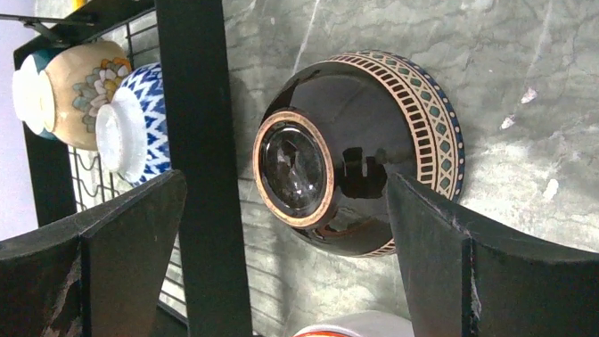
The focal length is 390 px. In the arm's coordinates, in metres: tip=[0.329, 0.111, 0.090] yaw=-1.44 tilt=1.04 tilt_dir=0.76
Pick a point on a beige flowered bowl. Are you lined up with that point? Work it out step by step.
Beige flowered bowl: pixel (84, 74)
Where the gripper would land if lowered straight down: (321, 172)
Gap right in the picture ≈ -0.239 m
Gap up in the picture ≈ 0.050 m
Picture right, in the arm's axes = (cos(yaw), sin(yaw)) = (cos(-1.44), sin(-1.44)) = (0.130, -0.991)
Picture up, in the arm's axes = (-sin(yaw), cos(yaw)) = (0.991, 0.130)
Move = gap right · picture right + gap up · picture up = -0.239 · (0.130, -0.991) + 0.050 · (0.991, 0.130) = (0.018, 0.243) m
Goal = tip + move = (0.329, 0.111) + (0.018, 0.243) = (0.347, 0.354) m
Length of the move = √(0.018² + 0.243²) = 0.244 m
Lined up (within 0.02 m)? 0.244 ≥ 0.02, so no
